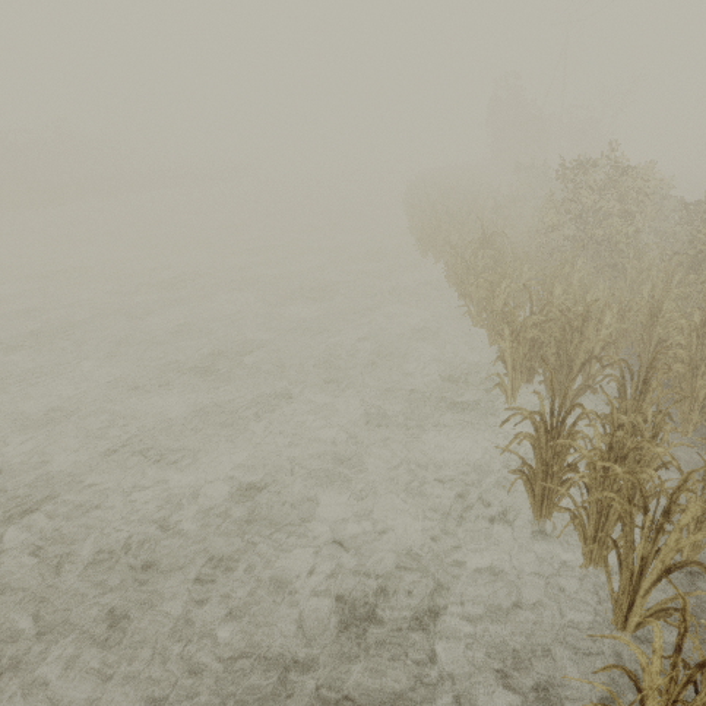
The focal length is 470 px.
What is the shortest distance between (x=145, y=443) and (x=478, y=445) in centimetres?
504

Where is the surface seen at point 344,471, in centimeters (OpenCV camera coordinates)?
(-11, 165, 636)

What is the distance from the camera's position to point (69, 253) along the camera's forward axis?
22031mm

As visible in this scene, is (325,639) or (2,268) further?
(2,268)

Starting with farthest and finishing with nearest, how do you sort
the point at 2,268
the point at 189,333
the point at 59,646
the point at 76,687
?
the point at 2,268
the point at 189,333
the point at 59,646
the point at 76,687

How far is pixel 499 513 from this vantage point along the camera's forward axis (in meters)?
5.39

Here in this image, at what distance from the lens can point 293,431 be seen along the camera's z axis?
290 inches

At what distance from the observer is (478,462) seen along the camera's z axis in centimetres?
635

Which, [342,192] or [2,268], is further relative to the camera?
[342,192]

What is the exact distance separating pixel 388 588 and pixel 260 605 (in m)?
1.26

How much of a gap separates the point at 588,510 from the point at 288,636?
119 inches

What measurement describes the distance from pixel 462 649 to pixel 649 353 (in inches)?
236

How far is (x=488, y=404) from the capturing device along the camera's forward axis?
783 cm

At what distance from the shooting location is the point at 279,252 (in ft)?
67.3

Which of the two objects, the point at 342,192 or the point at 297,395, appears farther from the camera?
the point at 342,192

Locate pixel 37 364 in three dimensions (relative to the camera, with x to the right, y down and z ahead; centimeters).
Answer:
(-651, 30, 1034)

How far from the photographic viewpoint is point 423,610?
4278mm

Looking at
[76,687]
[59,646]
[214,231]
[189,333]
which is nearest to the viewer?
[76,687]

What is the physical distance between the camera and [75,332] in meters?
12.1

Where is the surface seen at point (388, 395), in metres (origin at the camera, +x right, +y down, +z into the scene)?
(0.65, 0.78, 8.33)

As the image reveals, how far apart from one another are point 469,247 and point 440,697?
418 inches

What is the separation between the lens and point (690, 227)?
38.9 ft
